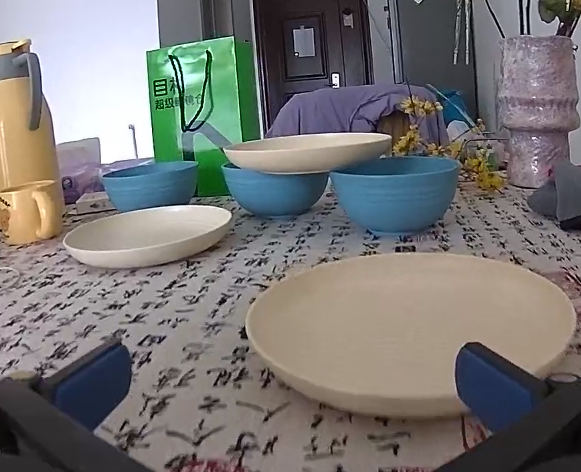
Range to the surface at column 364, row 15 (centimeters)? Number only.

463.3

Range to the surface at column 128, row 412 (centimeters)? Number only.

24.4

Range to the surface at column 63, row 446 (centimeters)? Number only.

6.3

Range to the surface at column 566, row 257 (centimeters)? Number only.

40.7

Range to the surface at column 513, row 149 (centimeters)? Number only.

72.7

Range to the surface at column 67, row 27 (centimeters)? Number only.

292.7

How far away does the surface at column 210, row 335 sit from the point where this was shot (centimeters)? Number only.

33.0

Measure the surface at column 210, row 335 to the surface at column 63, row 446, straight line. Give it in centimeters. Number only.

27.0

